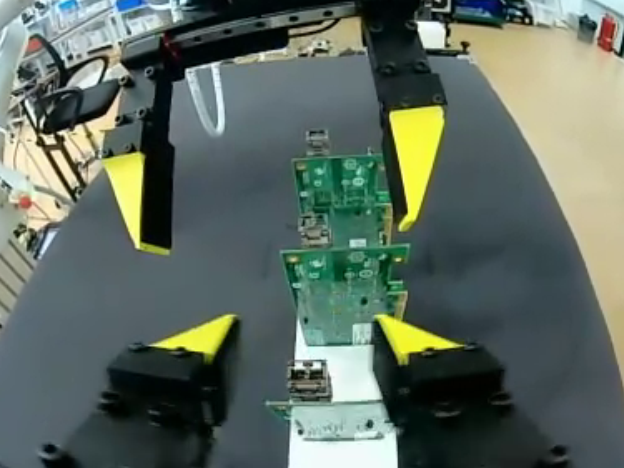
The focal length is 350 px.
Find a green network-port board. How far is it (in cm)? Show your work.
Location: (343, 287)
Opposite edges: (295, 298), (407, 293)
Size in the image = √((407 − 295)² + (298 − 293)²) = 112 px
Actual size ≈ 6.6 cm
Distance from the camera = focal length × actual size / size in the image = 350 × 6.6 / 112 = 20.6 cm
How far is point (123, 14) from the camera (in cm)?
369.8
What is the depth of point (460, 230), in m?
0.356
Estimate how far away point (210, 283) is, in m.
0.335
